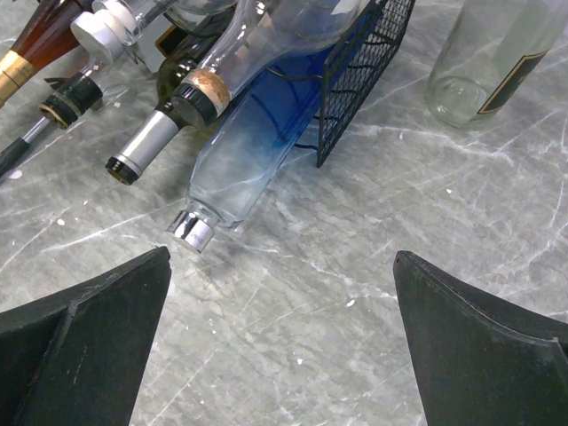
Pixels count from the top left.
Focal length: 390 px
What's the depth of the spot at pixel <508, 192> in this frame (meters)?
approximately 0.384 m
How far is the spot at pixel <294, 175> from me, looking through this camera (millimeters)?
approximately 396 mm
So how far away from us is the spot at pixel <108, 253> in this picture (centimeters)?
approximately 37.0 cm
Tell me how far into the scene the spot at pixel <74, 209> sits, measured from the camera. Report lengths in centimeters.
approximately 38.7 cm
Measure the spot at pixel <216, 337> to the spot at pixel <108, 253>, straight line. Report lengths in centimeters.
approximately 13.3 cm
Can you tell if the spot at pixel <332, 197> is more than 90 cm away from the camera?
no
